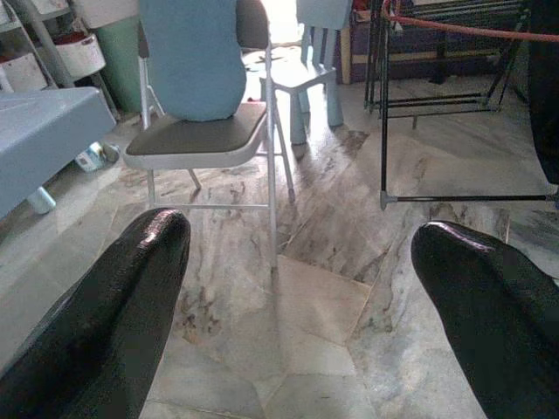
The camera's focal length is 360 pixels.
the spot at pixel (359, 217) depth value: 1210 mm
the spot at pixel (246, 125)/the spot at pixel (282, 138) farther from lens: the spot at pixel (282, 138)
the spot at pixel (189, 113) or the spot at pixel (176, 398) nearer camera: the spot at pixel (176, 398)
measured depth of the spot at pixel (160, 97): 1029 mm
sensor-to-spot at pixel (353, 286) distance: 990 mm
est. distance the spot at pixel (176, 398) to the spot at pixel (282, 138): 814 mm
